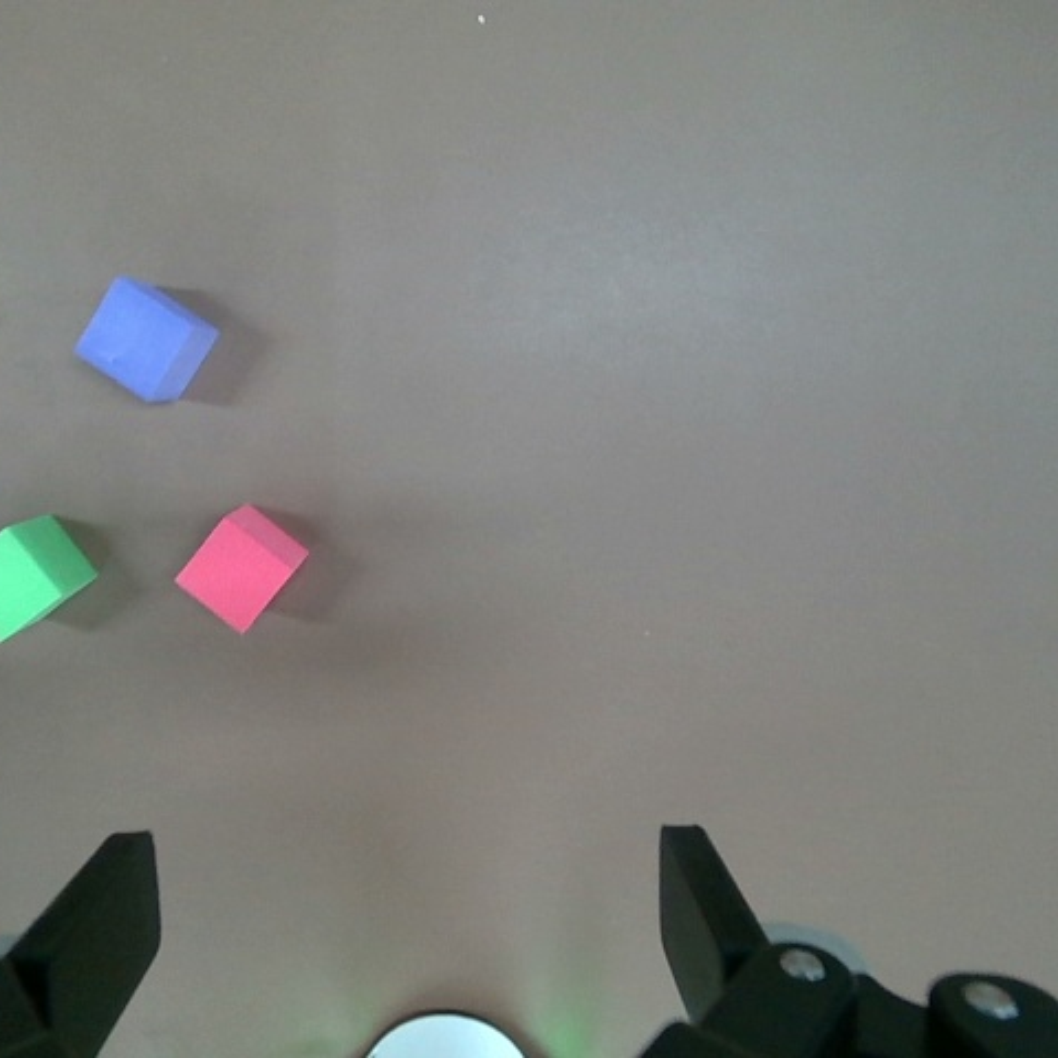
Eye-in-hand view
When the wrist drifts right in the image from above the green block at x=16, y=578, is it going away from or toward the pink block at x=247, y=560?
Toward.
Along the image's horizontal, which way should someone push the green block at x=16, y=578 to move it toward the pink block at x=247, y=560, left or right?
Right.
